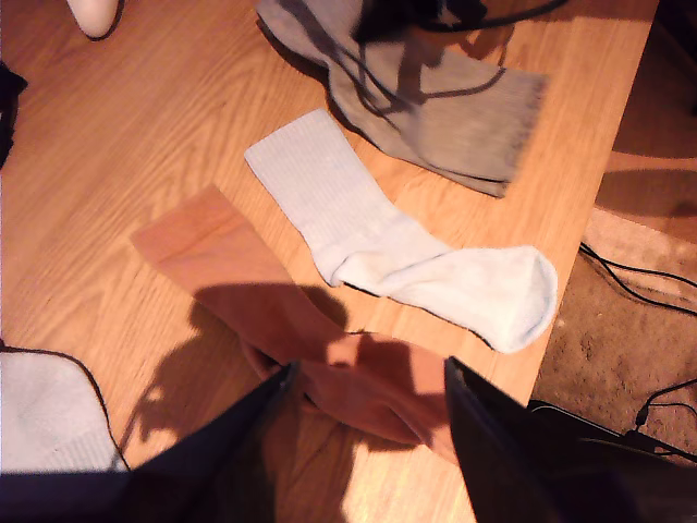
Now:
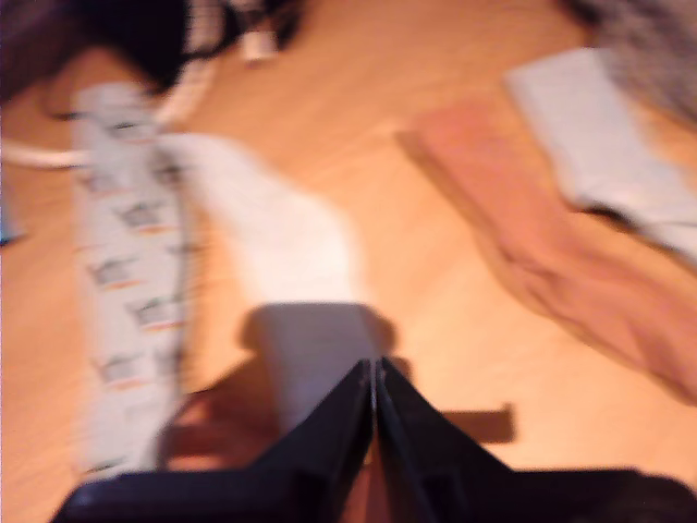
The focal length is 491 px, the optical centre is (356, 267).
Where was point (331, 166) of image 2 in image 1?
[72, 300]
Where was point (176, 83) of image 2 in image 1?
out of view
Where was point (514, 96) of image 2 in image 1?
[257, 175]
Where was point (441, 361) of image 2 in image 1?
hidden
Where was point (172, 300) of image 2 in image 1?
out of view
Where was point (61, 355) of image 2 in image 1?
out of view
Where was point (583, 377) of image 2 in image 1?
[368, 467]
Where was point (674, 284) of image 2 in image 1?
[439, 339]
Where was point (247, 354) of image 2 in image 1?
out of view
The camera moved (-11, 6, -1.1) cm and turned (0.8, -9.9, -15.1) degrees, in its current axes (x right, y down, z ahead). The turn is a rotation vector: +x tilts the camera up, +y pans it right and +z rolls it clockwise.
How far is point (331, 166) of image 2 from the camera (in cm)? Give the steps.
Same point in image 1: (72, 300)
Lens distortion: small
Without the rotation = (72, 300) rotated by (-0.8, 9.9, 15.1) degrees = (175, 245)
Parallax in x = 175 - 331 = -156 px
Pixels from centre = 175 - 356 = -181 px
Depth = (focal length * move right - pixels from centre * move ahead) / parallax = (491 * (-11) - (-181) * (-1.1)) / (-156) = (-5401 - 199.1) / (-156) = -5600.1 / (-156) = 35.9 cm
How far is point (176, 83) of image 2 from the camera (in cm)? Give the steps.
Same point in image 1: out of view, so can't triangulate
Depth by eye ~ 38.9 cm
